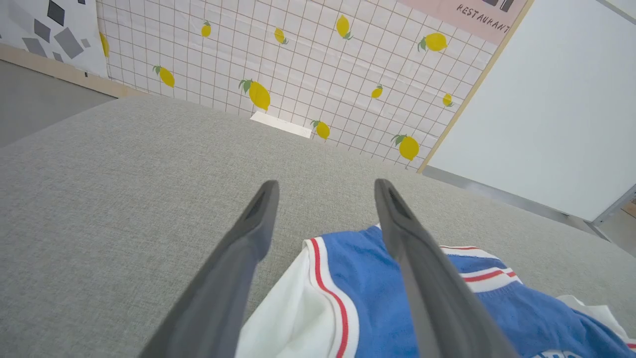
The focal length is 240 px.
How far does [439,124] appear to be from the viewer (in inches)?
34.05

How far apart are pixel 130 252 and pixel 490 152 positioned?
133.6cm

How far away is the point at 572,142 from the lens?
104.7 cm

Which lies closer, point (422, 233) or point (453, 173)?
point (422, 233)

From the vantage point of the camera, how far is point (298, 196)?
0.270 meters

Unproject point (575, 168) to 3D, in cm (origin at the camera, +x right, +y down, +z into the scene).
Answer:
(124.5, -0.1, 111.7)

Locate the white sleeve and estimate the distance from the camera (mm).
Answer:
[293, 318], 157 mm

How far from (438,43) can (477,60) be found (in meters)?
0.141

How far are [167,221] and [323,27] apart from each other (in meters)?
0.726

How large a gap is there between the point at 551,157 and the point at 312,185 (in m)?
1.368

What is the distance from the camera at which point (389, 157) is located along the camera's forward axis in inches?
37.28

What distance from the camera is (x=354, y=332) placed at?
0.150 meters

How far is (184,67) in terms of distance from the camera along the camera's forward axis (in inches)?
32.76

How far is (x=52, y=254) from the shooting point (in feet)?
0.508

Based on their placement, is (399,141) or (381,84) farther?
(399,141)

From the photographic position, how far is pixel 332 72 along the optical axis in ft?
2.625

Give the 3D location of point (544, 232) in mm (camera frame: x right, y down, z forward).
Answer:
(391, 110, 402)

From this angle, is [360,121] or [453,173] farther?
[453,173]
